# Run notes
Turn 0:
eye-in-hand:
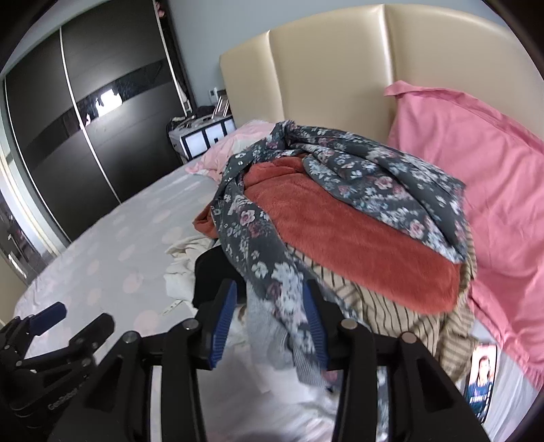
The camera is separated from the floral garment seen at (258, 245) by 0.212m.
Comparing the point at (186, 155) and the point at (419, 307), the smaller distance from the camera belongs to the point at (419, 307).
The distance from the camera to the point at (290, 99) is 0.684m.
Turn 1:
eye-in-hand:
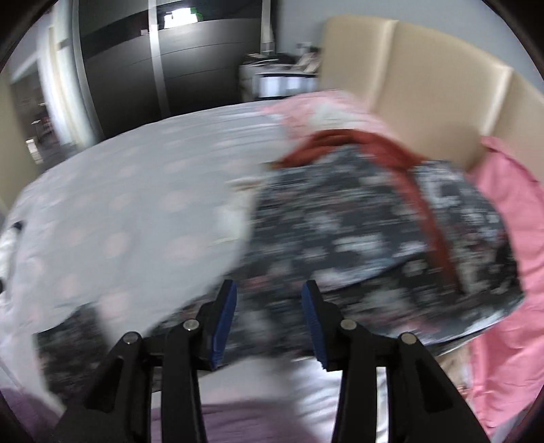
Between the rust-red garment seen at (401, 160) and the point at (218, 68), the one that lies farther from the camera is the point at (218, 68).
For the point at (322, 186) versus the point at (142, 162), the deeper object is the point at (142, 162).
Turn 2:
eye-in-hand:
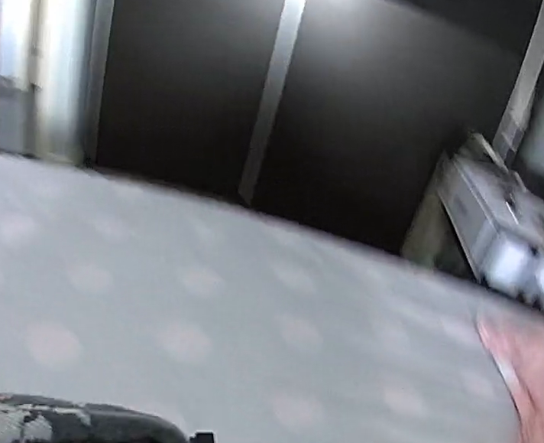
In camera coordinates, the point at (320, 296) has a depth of 0.850m.
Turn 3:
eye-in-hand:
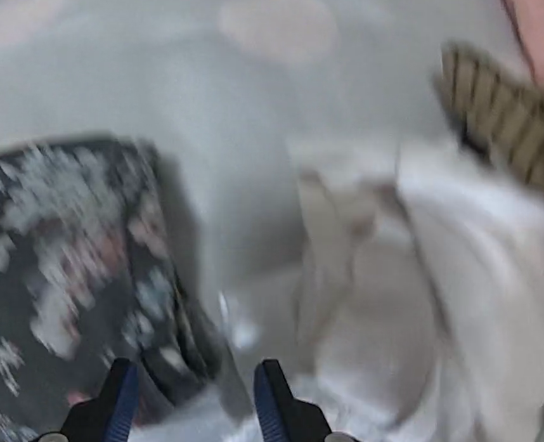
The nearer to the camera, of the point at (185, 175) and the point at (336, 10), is the point at (185, 175).
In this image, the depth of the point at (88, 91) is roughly 0.204m.
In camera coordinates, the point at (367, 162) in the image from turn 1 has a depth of 0.263m.
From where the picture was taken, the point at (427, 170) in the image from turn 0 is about 0.224m away.
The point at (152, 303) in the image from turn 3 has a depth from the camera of 0.163m.
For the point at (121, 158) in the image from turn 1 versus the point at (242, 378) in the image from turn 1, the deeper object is the point at (121, 158) in the image from turn 1.
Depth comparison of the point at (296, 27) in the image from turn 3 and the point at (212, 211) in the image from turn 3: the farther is the point at (296, 27) in the image from turn 3.
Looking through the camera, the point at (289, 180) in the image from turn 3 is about 0.194m away.
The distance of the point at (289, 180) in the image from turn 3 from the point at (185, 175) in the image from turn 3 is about 0.051m.
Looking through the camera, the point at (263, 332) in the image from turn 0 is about 0.245m away.
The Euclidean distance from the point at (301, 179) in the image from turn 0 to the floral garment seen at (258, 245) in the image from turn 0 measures 0.130m.
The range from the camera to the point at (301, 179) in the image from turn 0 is 0.291m.
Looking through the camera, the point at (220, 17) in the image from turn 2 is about 1.657m away.
